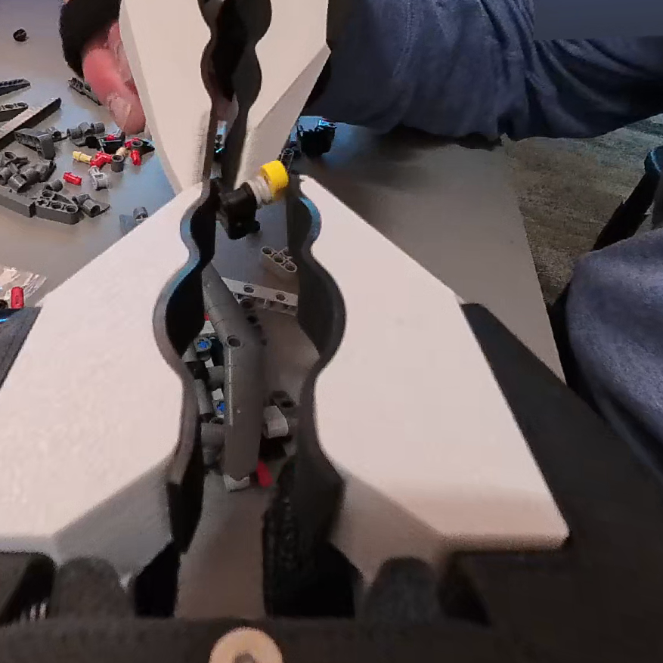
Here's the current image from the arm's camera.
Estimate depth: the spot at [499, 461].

7.6 centimeters

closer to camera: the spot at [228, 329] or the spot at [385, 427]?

The spot at [385, 427]

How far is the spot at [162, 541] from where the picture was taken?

7.7 centimeters

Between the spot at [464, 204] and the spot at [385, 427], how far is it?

35.9 centimeters

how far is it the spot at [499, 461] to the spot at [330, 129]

36.8 centimeters

